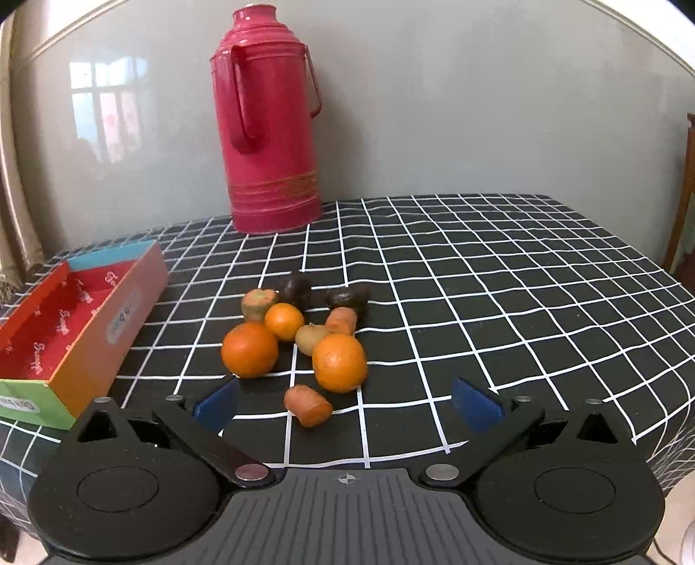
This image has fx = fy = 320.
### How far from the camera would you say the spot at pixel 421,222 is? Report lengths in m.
0.46 m

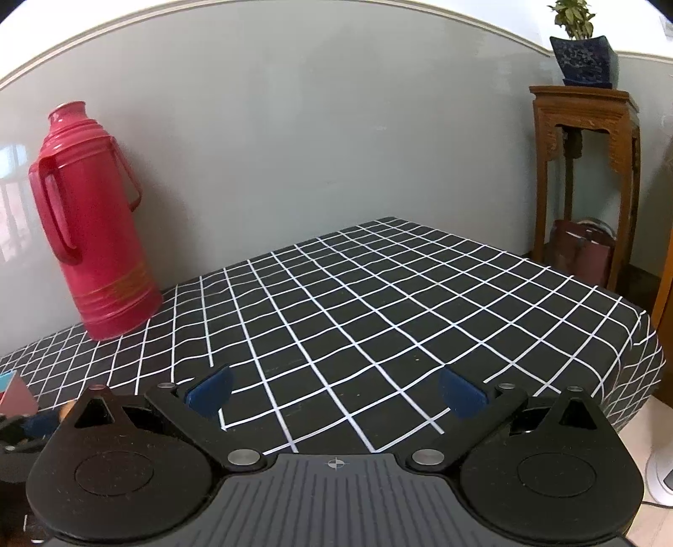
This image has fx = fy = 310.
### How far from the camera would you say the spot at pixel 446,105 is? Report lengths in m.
0.65 m

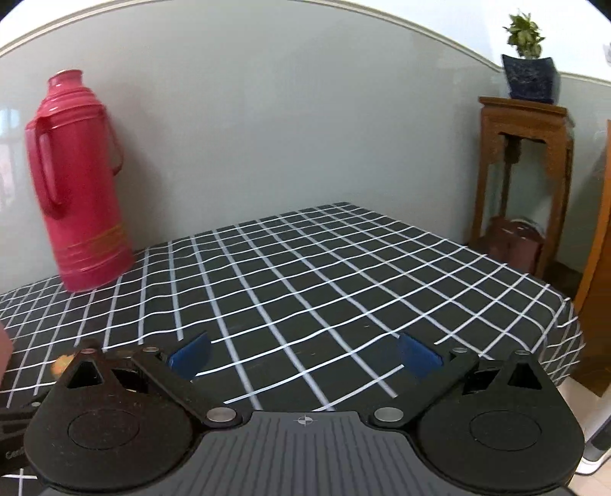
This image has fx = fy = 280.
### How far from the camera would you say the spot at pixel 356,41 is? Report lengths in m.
0.55 m

